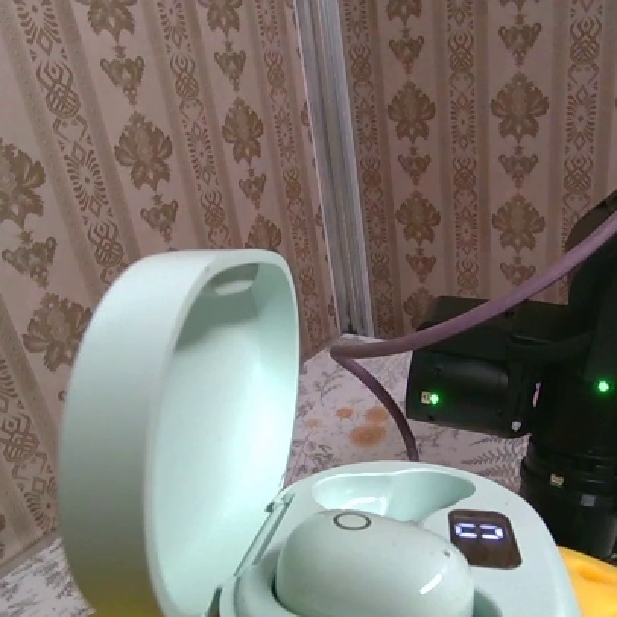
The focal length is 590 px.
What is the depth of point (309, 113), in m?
0.78
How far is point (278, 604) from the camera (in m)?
0.06
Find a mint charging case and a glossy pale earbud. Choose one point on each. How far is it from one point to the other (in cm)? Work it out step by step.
Mint charging case: at (178, 515), depth ~ 6.9 cm
Glossy pale earbud: at (371, 573), depth ~ 5.7 cm
Difference in the image plane ~ 2.3 cm
Depth difference = 6.9 - 5.7 = 1.2 cm
Straight-line distance = sqrt(difference in the image plane**2 + depth difference**2) = sqrt(2.3**2 + 1.2**2) = 2.6 cm
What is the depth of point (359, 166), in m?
0.82
